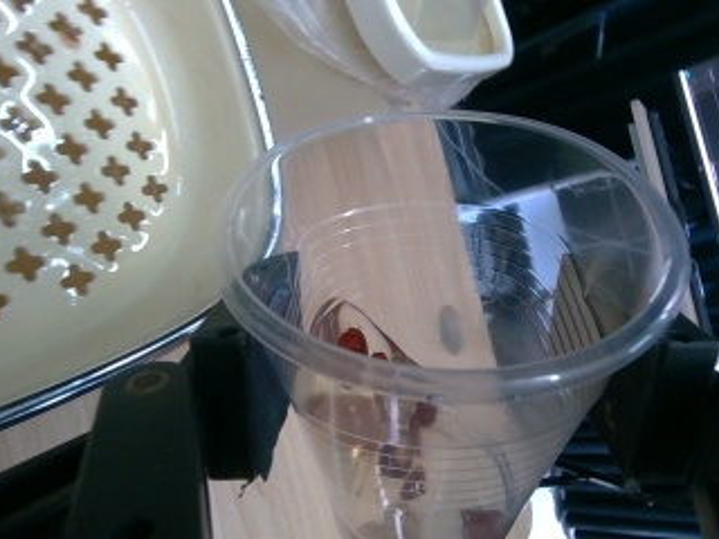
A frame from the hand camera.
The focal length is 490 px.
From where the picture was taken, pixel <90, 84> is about 5.2 inches away.
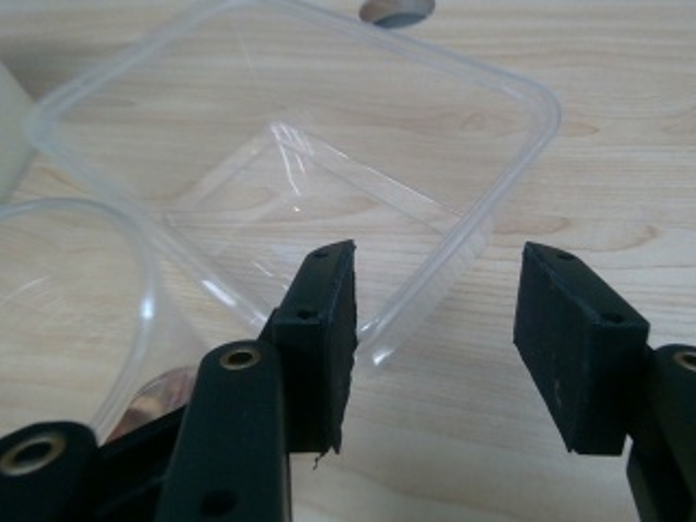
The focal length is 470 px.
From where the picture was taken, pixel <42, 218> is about 10.0 inches away.
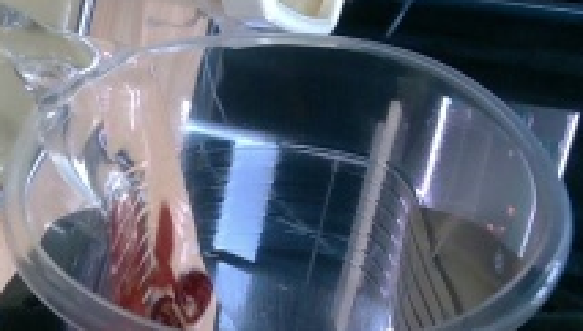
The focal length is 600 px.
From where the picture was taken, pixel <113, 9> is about 15.4 inches away.
